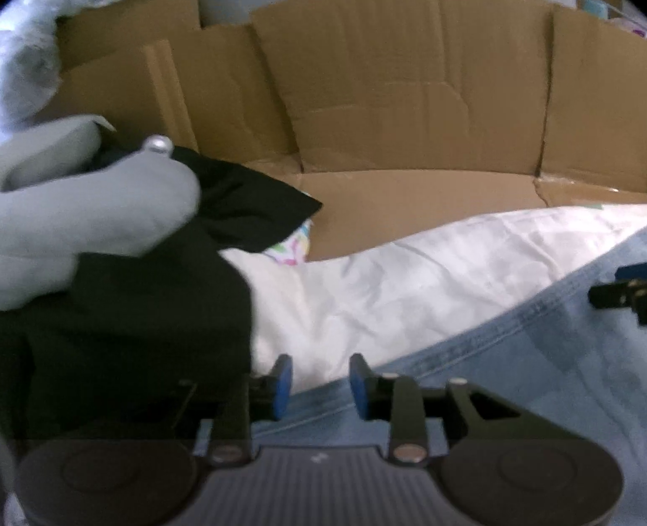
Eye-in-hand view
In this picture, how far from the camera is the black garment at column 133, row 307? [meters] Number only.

0.153

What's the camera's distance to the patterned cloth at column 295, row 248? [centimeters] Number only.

24.6

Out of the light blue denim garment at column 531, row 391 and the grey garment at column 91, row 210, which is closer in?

light blue denim garment

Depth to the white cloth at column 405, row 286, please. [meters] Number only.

0.201

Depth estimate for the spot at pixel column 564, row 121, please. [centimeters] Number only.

28.3

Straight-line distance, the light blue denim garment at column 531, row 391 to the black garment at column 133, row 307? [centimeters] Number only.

23.0

